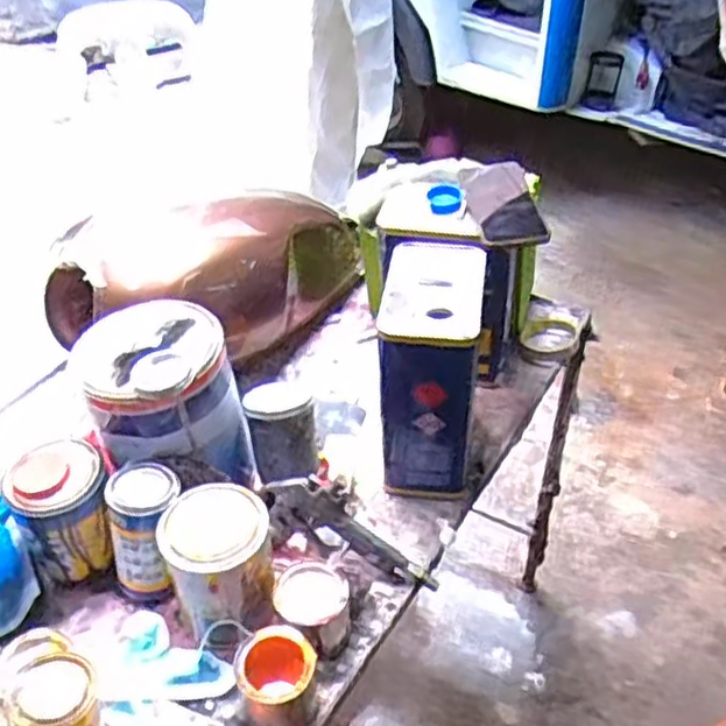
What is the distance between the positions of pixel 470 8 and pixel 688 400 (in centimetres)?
148.0

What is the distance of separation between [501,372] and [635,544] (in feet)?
2.872

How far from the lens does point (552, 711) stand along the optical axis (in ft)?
4.886

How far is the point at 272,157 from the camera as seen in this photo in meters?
1.800

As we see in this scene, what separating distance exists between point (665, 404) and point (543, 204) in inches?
35.40

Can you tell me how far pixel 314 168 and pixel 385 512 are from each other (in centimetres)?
96.9

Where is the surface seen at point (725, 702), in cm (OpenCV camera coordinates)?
(68.6, 64.2, 152.4)

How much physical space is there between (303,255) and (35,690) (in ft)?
2.441

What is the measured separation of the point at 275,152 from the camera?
5.848ft

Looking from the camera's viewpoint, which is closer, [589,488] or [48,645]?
[48,645]

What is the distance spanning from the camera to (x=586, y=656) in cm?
156.9

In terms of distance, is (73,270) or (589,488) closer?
(73,270)

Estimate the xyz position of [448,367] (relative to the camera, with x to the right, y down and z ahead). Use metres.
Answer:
(0.089, 0.005, 0.841)

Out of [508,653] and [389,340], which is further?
[508,653]

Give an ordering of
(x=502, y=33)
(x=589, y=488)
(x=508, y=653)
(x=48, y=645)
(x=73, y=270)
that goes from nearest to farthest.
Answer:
(x=48, y=645), (x=73, y=270), (x=508, y=653), (x=589, y=488), (x=502, y=33)

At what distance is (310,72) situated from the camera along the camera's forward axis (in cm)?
163.8

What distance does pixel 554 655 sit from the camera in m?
1.566

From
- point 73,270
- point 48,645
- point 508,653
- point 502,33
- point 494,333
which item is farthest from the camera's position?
point 502,33

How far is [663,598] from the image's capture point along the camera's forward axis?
1.686 metres

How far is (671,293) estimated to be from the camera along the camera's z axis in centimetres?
260.2

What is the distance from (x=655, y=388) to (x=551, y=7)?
1216mm

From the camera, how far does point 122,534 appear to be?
0.812 m

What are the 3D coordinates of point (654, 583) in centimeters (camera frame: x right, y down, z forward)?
(62.0, 46.9, 170.9)
